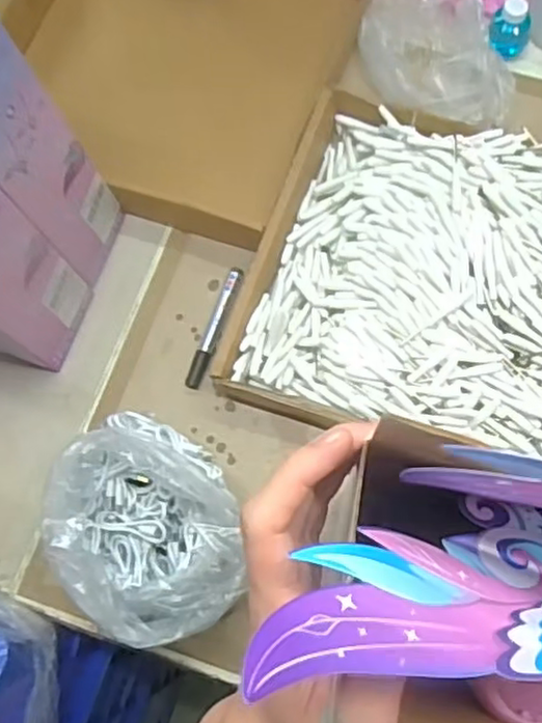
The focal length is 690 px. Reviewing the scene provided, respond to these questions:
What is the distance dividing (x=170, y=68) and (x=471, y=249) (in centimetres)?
45.7

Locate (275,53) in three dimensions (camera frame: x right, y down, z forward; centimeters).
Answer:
(0.8, -37.7, 87.0)

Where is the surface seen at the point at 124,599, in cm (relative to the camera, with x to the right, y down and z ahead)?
(-11.9, 19.5, 57.1)

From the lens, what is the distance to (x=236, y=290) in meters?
0.740

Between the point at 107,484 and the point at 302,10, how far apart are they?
619mm

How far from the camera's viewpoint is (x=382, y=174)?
71.7 cm

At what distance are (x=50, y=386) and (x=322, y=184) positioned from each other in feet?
1.180

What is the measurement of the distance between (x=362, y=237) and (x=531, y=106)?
263mm

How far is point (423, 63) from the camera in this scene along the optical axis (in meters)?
0.779

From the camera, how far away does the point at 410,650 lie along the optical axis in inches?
7.46

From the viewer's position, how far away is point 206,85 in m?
0.869

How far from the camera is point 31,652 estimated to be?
633 millimetres

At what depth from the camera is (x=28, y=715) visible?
0.630 m

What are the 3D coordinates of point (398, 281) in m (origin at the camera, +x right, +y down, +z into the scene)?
(0.125, -0.077, 0.668)

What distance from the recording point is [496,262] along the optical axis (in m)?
0.654

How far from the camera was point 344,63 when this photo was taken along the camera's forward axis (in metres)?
0.840

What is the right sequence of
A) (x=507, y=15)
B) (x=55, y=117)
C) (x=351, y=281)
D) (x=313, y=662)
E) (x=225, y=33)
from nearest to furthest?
(x=313, y=662) < (x=55, y=117) < (x=351, y=281) < (x=507, y=15) < (x=225, y=33)

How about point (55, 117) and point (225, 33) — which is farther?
point (225, 33)

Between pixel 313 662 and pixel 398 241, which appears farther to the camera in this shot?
pixel 398 241

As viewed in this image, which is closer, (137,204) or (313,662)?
(313,662)

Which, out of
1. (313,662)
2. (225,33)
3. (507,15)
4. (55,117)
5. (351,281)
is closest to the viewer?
(313,662)

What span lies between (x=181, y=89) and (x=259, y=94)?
0.096m

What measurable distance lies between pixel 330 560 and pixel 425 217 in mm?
535
